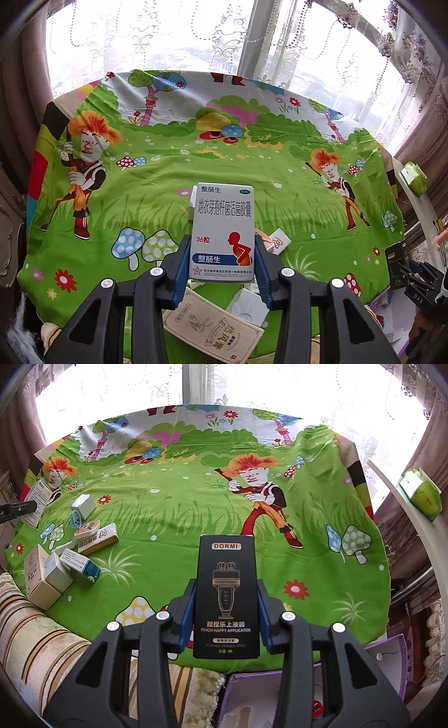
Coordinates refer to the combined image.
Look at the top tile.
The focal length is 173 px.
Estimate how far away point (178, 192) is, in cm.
28.9
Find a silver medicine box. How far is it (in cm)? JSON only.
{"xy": [223, 224], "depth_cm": 10.6}
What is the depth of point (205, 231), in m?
0.10
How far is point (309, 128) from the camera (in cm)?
47.0
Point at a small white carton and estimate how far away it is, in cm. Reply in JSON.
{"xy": [280, 238], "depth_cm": 24.6}
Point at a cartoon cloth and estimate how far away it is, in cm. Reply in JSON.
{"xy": [168, 174], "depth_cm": 31.0}
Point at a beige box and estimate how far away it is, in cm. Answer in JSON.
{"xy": [216, 327], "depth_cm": 13.0}
